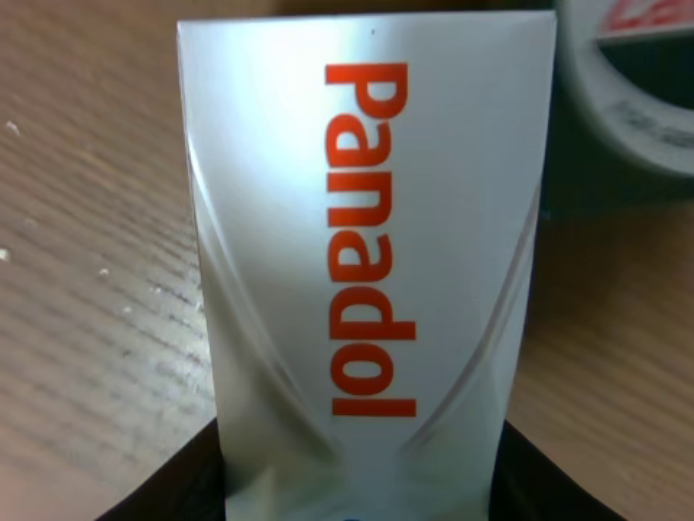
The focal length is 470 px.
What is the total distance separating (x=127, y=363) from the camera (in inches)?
4.40

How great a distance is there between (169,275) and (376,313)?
6.3 centimetres

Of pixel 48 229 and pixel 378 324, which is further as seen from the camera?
pixel 48 229

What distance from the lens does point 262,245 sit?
63 mm

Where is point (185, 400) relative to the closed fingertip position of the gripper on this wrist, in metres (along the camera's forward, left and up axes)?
(0.019, 0.038, 0.000)

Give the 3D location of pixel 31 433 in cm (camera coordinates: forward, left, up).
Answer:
(11.6, 7.9, -4.3)

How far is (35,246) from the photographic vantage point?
105mm

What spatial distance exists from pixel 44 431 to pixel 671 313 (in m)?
0.156

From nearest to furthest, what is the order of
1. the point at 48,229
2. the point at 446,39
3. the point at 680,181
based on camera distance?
the point at 446,39 → the point at 680,181 → the point at 48,229

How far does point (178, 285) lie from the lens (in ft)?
0.353

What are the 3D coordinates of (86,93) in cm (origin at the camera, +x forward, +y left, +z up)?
(9.8, 5.5, 3.5)

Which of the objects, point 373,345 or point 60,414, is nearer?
point 373,345

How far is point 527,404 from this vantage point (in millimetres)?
115

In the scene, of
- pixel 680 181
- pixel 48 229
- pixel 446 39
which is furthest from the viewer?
pixel 48 229

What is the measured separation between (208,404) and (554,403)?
0.085 meters

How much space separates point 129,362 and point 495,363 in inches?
3.40

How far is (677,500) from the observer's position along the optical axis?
122 millimetres

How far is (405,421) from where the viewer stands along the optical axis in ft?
0.217

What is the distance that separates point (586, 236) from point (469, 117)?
0.205 ft

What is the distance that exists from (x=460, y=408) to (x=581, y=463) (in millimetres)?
75

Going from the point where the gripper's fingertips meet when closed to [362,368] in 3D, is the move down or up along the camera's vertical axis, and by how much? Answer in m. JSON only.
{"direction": "up", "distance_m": 0.019}

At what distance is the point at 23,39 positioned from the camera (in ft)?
0.315

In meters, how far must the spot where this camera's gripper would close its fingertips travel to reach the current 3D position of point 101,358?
0.061

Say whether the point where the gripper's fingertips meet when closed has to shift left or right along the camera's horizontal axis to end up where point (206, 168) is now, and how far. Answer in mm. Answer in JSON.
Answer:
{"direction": "left", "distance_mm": 18}

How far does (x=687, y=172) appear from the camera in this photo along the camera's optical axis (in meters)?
0.078

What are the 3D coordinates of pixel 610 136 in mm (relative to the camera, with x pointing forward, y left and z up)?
(77, -43, 20)

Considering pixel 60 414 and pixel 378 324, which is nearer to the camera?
pixel 378 324
